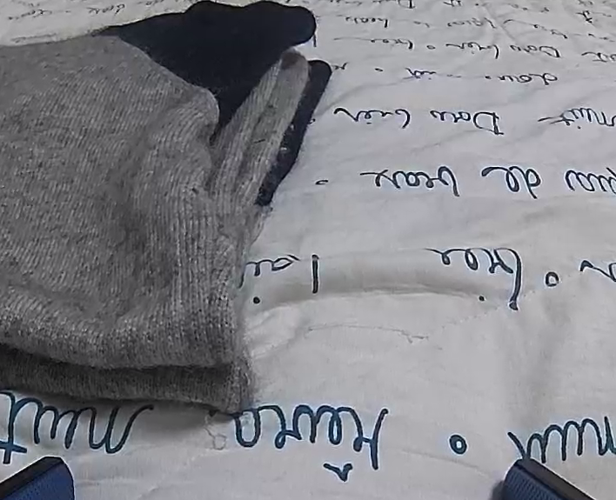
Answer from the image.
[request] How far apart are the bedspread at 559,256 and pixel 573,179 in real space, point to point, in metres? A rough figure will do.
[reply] About 0.06 m, straight-line.
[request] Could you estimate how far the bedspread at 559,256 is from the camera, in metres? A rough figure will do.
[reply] Approximately 0.20 m.
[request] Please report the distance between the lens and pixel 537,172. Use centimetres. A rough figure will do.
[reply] 25 cm.
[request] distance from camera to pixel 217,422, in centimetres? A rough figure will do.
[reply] Looks like 15 cm.
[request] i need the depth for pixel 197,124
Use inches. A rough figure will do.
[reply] 8 in from the camera.
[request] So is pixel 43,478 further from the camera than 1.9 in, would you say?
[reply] yes
